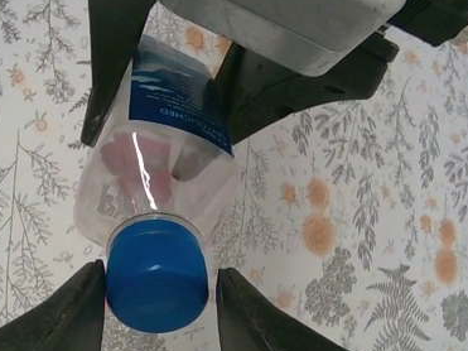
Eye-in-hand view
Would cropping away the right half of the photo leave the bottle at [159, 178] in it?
yes

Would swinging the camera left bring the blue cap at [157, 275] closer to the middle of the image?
yes

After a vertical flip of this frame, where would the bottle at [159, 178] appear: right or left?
left

